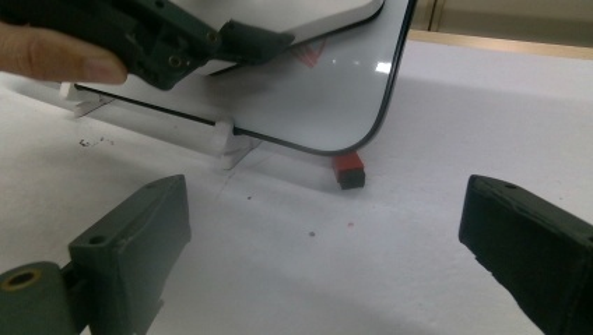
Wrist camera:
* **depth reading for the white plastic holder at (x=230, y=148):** 19.4 cm
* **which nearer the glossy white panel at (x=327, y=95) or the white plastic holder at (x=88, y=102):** the glossy white panel
